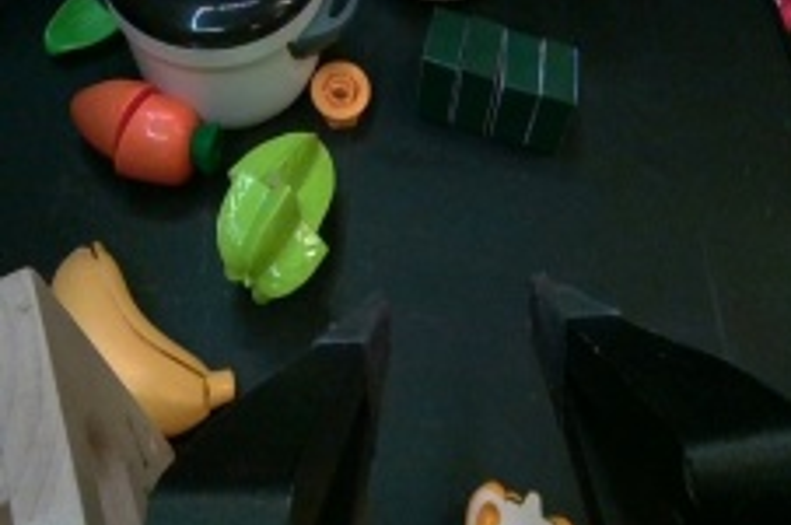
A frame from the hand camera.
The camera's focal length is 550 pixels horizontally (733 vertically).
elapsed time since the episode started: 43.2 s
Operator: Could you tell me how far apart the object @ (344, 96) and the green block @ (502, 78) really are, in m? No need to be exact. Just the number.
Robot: 0.10
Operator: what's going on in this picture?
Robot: a gripper's two dark fingers reach over a black surface scattered with toy food, including a carrot and a banana, plus a toy pot and a wooden piece.
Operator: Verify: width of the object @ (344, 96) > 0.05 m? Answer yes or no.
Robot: no
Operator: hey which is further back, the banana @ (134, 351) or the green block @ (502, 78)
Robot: green block
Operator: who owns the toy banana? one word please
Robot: unknown
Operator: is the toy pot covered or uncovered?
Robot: covered, lid on
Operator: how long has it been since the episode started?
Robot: 43.2 s
